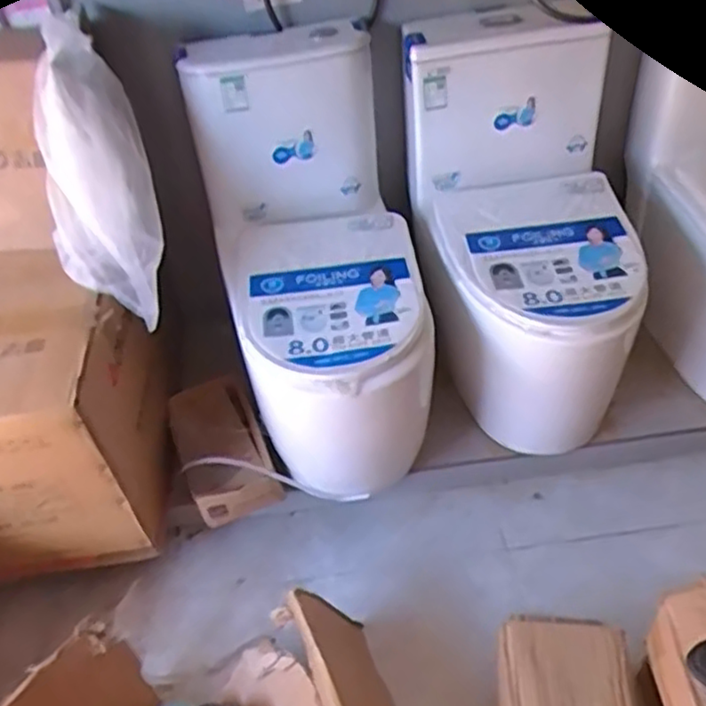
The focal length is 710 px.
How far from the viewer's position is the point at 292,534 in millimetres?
1544

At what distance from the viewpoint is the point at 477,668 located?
141.4cm

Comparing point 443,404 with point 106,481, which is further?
point 443,404

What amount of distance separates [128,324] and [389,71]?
830mm

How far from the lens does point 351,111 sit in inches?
58.59

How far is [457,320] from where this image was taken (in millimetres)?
1400

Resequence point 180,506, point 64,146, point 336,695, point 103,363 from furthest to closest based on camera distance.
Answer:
point 180,506 > point 64,146 > point 103,363 > point 336,695

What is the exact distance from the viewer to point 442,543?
152.3 centimetres

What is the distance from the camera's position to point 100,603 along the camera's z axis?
4.635ft

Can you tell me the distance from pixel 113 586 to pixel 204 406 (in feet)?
1.375

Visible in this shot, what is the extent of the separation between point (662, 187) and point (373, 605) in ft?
3.709

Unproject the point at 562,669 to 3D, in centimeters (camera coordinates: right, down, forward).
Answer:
(34.1, 51.6, 115.1)

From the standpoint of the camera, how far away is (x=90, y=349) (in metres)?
1.199

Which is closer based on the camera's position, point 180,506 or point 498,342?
point 498,342

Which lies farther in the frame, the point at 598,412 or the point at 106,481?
the point at 598,412

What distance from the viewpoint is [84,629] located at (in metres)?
1.173

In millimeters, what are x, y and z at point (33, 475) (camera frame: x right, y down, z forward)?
(-540, 207, 1195)

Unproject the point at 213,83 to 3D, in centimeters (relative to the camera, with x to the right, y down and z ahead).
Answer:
(-27.4, -53.1, 139.1)

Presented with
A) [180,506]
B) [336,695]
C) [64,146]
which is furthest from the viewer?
[180,506]

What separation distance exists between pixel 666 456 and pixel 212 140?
47.54 inches

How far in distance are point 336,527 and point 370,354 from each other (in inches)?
19.33

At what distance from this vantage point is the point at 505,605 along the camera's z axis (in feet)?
4.807

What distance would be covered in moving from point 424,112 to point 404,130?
224 mm
